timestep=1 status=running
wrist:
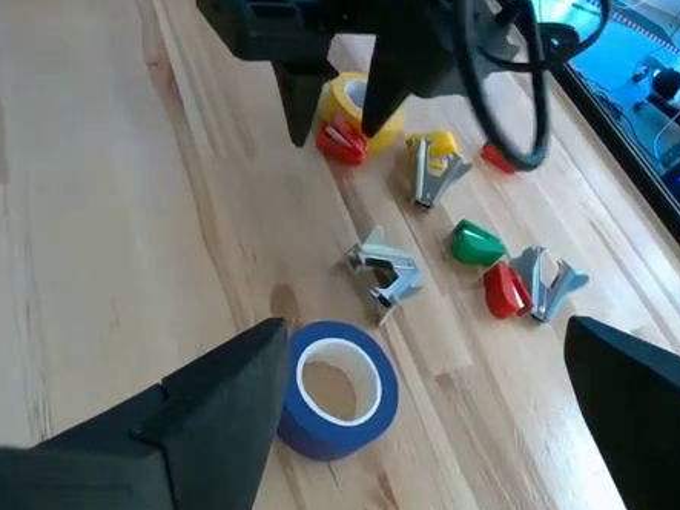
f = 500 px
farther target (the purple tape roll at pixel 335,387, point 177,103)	point 177,103
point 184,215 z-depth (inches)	11.2
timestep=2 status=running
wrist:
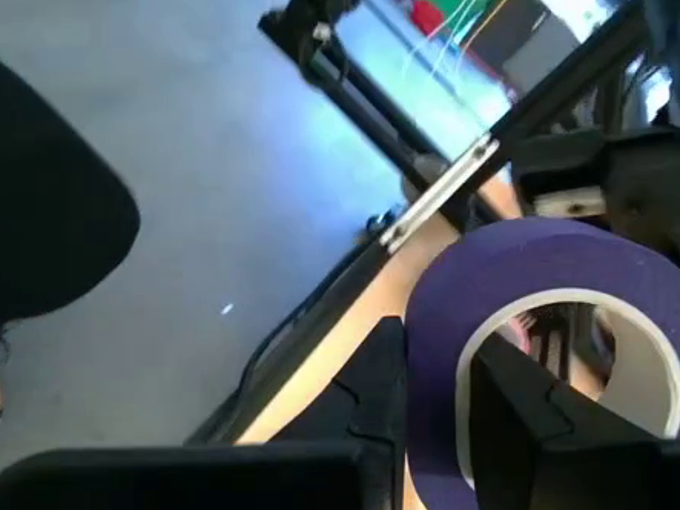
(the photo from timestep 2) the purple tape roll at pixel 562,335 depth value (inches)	19.7
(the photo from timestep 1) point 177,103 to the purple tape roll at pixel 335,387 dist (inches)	8.1
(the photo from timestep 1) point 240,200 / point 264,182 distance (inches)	1.0
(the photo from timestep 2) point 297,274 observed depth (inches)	58.3
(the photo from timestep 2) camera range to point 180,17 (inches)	71.9
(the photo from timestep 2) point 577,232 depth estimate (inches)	3.1
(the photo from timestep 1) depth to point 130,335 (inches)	9.3
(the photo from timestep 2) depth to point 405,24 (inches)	111.2
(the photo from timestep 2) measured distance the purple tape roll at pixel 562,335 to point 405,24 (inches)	107.3
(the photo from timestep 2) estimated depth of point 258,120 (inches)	68.9
